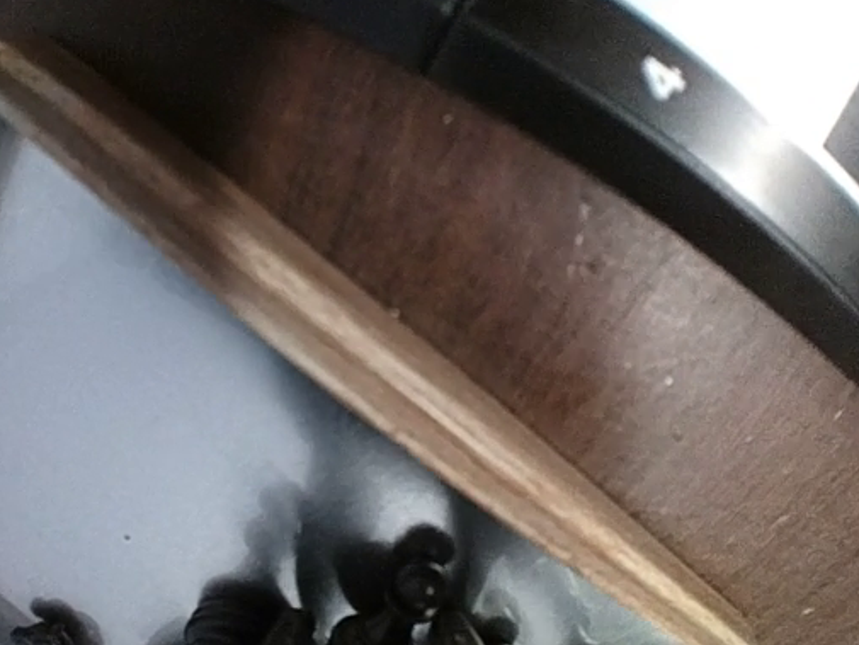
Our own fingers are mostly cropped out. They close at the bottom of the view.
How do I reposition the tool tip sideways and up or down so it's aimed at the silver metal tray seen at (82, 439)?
4.7 centimetres to the left; 3.7 centimetres up.
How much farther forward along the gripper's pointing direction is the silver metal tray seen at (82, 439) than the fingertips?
About 0.7 centimetres.
